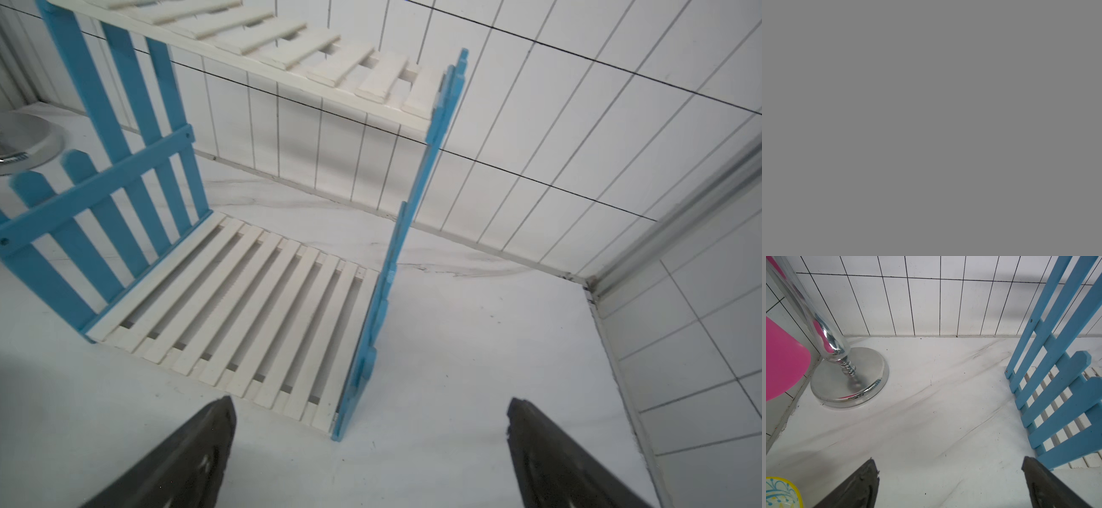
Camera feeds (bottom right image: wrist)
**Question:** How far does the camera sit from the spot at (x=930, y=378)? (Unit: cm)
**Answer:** 34.2 cm

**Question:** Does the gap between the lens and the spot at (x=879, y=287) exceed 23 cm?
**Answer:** yes

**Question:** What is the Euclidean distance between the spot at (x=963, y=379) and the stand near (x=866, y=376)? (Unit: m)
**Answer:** 0.211 m

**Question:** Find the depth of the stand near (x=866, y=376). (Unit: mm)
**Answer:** 322 mm

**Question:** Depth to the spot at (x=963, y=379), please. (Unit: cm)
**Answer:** 33.9 cm

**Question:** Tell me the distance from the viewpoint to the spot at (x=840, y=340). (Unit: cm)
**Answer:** 27.0 cm

